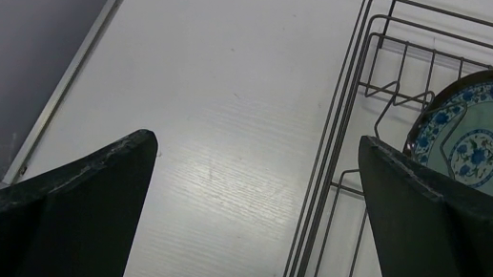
Are my fingertips within 20 cm of the rack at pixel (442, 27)? Reply YES or NO. -> NO
Does the TCP fall short of the blue-patterned plate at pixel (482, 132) after 7 cm along its heading? Reply YES or NO. -> YES
Side of the blue-patterned plate with respect to the end effector: left or right? Reply in plain English. -> Compared with the jaws, the blue-patterned plate is off to the right.
